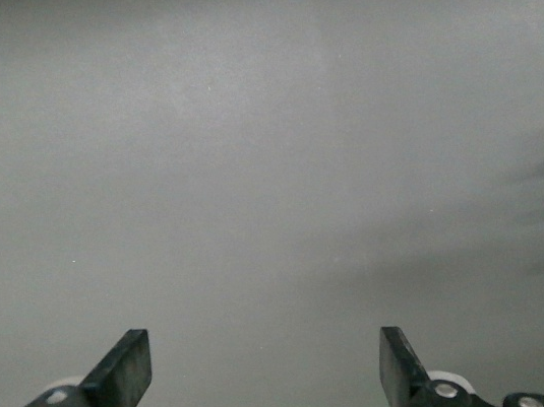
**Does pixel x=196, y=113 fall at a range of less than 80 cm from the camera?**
yes

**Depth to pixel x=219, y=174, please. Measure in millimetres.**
Somewhere near 582 mm.

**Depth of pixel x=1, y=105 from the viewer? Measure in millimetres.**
Pixel x=1, y=105 sits about 587 mm away.

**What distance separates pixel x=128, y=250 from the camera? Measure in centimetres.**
I'd estimate 61.1 cm.

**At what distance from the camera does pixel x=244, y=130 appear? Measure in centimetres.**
57.0 cm.

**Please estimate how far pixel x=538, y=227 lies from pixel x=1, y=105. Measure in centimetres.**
It's about 80.9 cm.

